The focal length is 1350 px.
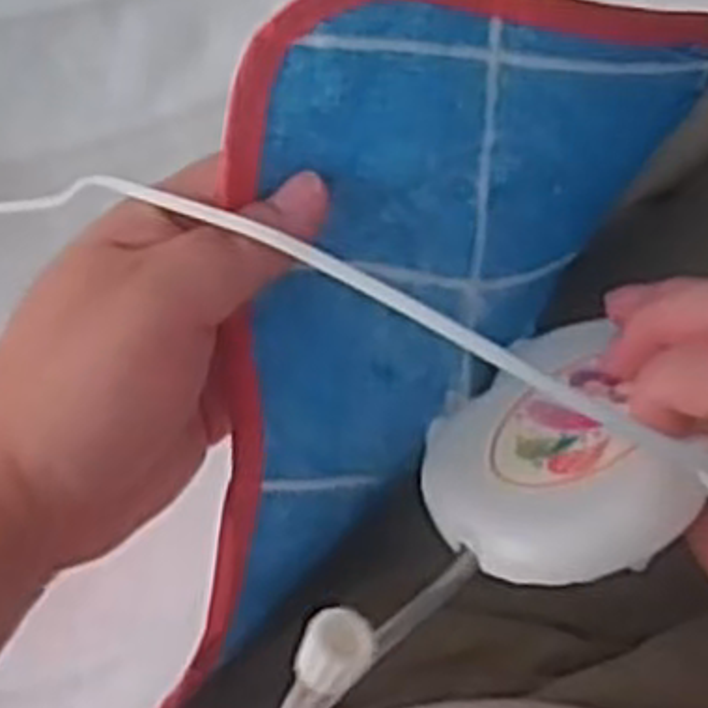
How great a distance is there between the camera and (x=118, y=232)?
364 millimetres

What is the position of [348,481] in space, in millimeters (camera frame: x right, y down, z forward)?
(-2, 38, 412)

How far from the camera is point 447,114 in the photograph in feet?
1.253

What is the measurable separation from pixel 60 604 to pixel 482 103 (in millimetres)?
261

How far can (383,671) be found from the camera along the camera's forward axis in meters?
0.432

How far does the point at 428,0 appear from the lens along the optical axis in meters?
0.371

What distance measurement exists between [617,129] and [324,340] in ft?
0.389

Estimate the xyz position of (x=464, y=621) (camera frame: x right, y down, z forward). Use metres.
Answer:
(0.034, 0.084, 0.442)

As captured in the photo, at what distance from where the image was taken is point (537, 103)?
1.295 feet

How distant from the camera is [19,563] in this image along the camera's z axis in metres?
0.364

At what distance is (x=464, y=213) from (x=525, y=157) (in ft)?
0.086

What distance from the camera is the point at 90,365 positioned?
1.121 feet

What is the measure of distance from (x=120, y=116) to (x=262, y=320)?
0.209 meters

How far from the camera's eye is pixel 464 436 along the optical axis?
0.398 m

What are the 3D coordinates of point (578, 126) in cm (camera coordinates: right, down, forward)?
(6.7, -6.9, 41.2)

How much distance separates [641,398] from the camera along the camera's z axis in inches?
13.73
